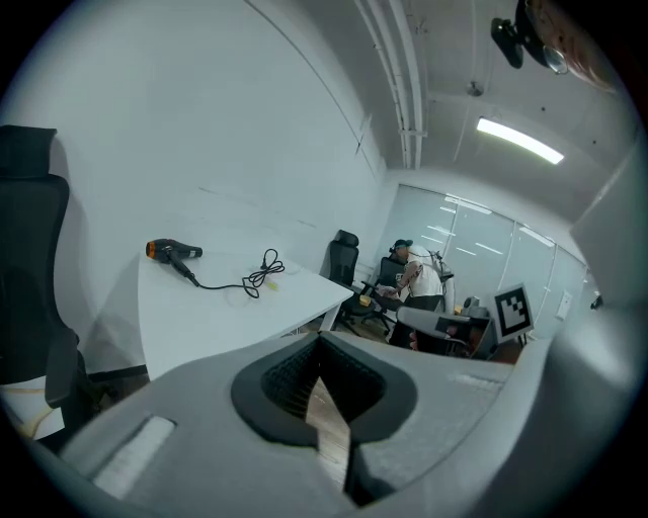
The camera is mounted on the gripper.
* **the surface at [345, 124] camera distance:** 120 cm
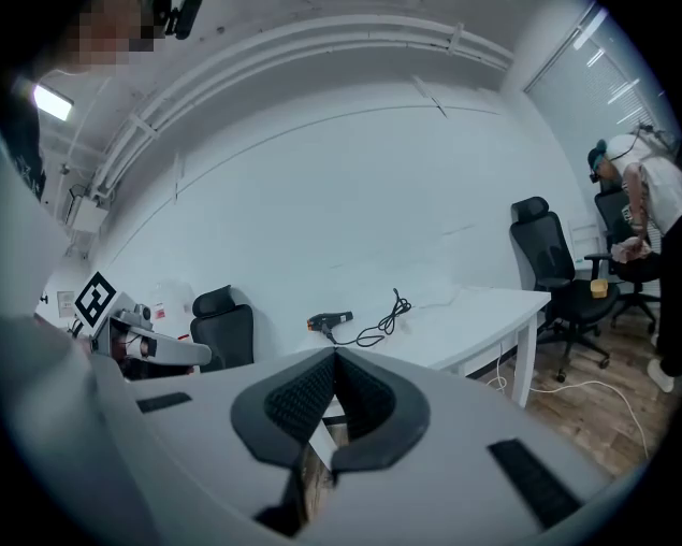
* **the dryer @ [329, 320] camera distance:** 80 cm
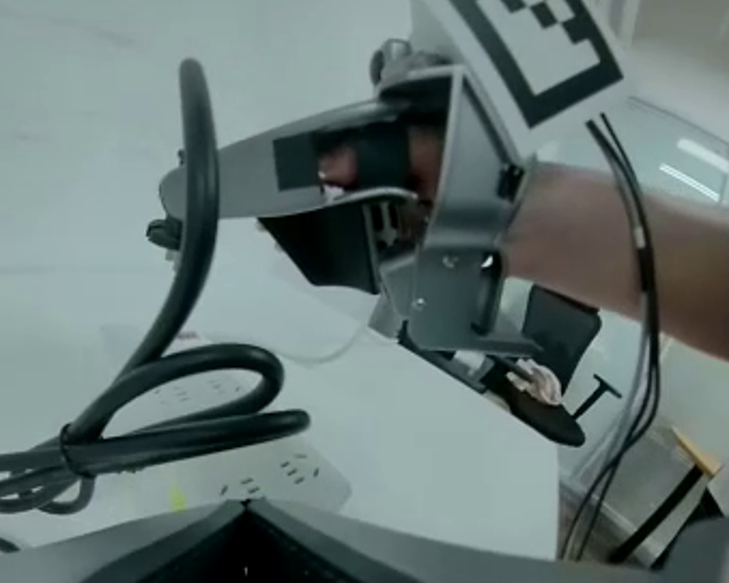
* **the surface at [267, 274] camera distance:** 66 cm
